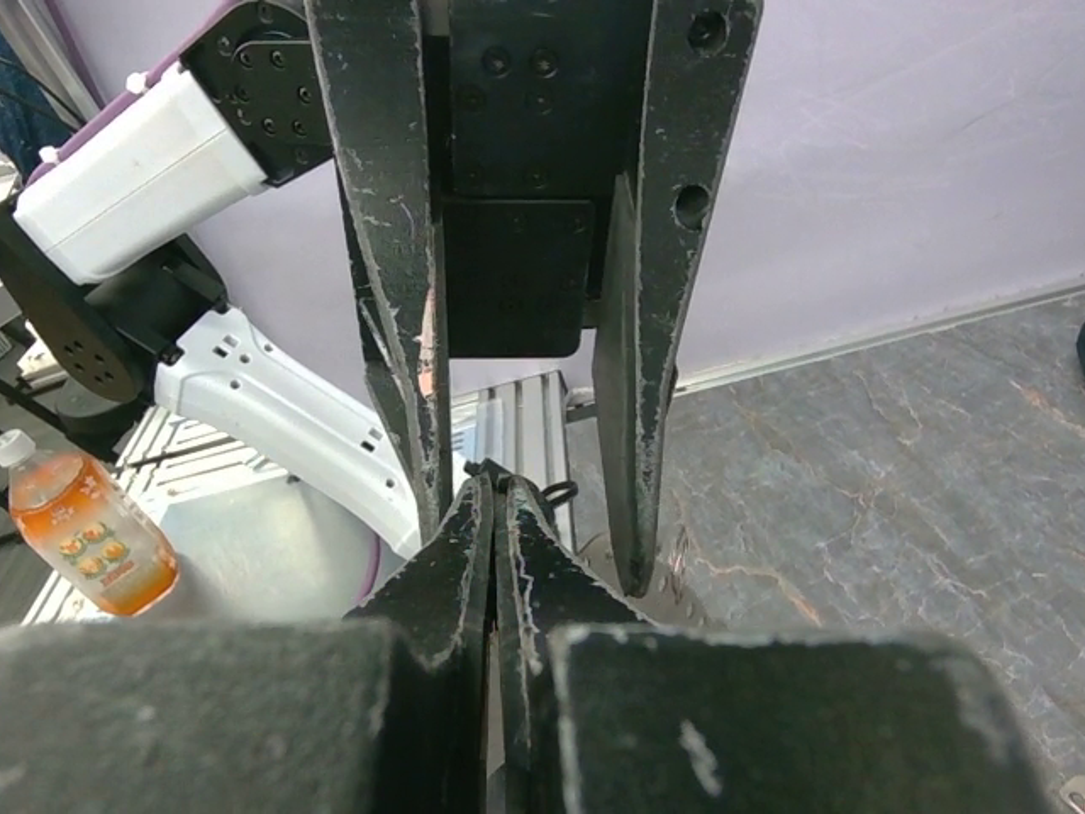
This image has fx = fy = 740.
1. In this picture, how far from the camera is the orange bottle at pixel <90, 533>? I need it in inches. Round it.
about 25 in
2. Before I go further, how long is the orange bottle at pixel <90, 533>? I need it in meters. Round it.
about 0.20 m
